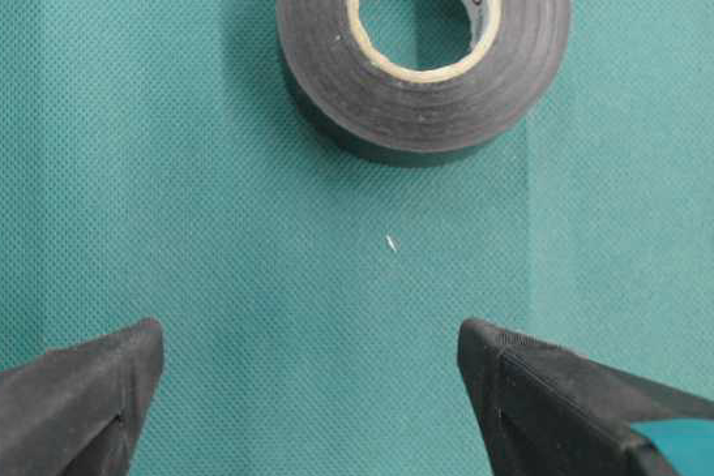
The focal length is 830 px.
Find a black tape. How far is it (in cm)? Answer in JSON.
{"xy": [390, 118], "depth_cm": 19.7}
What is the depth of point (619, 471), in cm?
9.4
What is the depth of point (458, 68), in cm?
19.7
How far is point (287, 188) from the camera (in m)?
0.212
